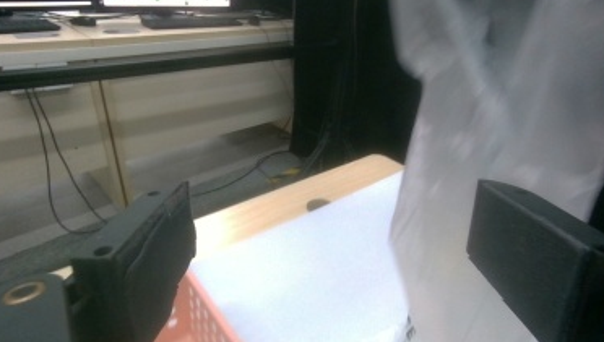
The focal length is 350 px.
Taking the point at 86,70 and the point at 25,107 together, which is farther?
the point at 25,107

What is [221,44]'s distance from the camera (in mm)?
1550

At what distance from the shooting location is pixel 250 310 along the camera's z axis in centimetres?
37.8

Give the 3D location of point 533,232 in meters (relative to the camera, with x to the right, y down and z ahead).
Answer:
(0.049, 0.013, 0.074)

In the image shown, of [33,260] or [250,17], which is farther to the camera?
[250,17]

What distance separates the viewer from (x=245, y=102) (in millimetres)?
1803

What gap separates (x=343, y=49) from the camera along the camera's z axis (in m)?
1.509

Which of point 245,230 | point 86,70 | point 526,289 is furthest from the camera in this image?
point 86,70

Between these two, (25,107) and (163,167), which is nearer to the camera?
(25,107)

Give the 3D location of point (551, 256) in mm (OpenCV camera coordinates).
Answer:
(49, 17, 69)

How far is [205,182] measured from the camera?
1.840m

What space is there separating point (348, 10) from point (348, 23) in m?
0.049

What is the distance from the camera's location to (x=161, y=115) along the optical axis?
151.9cm

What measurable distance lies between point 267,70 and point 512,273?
1.827 meters

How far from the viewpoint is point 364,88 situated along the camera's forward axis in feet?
5.117

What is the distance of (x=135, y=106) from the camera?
142.5cm

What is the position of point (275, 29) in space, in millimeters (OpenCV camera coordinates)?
(-132, -692, 1732)

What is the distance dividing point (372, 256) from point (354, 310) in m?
0.098

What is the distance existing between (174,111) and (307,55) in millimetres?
630

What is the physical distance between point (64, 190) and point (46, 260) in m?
0.436

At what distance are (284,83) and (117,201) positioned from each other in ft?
3.374

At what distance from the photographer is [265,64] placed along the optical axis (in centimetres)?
178.7

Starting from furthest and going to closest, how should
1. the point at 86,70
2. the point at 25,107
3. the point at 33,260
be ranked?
the point at 33,260
the point at 25,107
the point at 86,70
